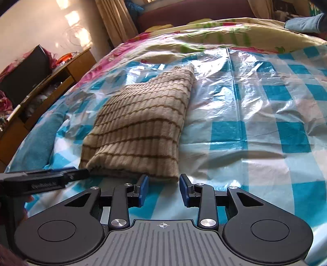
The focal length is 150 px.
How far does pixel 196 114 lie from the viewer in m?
0.262

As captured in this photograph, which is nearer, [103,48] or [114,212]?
[114,212]

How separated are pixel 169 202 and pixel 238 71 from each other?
325mm

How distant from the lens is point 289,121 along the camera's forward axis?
0.605 feet

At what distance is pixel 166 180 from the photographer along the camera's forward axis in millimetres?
199

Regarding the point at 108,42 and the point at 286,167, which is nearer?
the point at 286,167

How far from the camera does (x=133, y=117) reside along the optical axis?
0.241 m

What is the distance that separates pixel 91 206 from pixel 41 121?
809 millimetres

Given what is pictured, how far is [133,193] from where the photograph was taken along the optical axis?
0.094m

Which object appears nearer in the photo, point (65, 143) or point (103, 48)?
point (65, 143)

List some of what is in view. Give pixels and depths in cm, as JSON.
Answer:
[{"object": "wooden cabinet", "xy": [47, 82], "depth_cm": 93.8}]

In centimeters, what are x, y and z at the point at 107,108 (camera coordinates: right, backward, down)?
(-12.0, -30.3, -7.0)

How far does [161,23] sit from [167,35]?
1.263 metres

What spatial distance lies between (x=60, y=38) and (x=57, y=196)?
6.803 ft

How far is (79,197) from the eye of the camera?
0.074 m

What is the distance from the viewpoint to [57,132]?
1.263 ft

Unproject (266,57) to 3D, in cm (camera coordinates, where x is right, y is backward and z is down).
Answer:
(29.9, -32.3, -24.8)

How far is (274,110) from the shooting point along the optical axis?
0.683 feet
